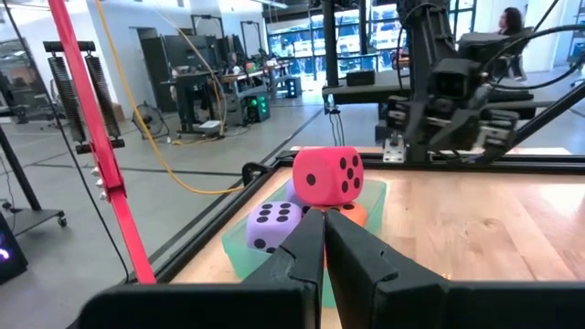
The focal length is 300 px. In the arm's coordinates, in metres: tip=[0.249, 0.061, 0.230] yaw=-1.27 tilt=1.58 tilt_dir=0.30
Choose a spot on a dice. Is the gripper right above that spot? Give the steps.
Dice: pixel (326, 175)
Spot straight below the gripper: below the picture
Offset right in the picture: about 0.022 m
Offset up in the picture: about 0.280 m
Picture right, in the arm's axes = (cos(yaw), sin(yaw)) = (cos(-1.27), sin(-1.27)) = (0.296, -0.955)
Picture up, in the arm's axes = (-sin(yaw), cos(yaw)) = (0.955, 0.296)
Move = offset right * picture right + offset up * picture up = 0.022 * (0.296, -0.955) + 0.280 * (0.955, 0.296) = (0.274, 0.062) m
Target = tip + move = (0.249, 0.061) + (0.274, 0.062) = (0.523, 0.123) m
Length of the move = sqrt(0.274^2 + 0.062^2) = 0.281 m
Lined up (within 0.02 m)? 0.281 >= 0.02, so no
